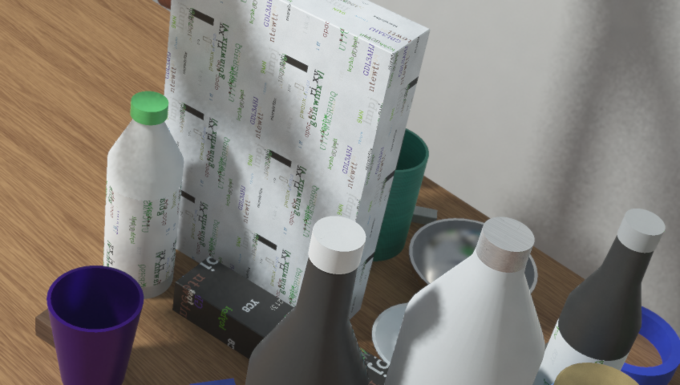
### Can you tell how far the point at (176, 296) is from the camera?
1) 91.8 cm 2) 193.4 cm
1

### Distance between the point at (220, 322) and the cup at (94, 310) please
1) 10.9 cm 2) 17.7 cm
1

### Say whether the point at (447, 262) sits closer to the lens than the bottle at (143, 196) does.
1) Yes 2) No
2

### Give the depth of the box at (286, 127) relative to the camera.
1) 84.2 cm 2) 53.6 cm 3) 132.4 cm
1

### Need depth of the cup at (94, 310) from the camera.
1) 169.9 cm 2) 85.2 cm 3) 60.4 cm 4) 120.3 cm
2

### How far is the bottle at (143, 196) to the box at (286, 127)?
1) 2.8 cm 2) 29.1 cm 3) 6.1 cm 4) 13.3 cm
4

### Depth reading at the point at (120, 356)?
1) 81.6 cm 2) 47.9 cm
1

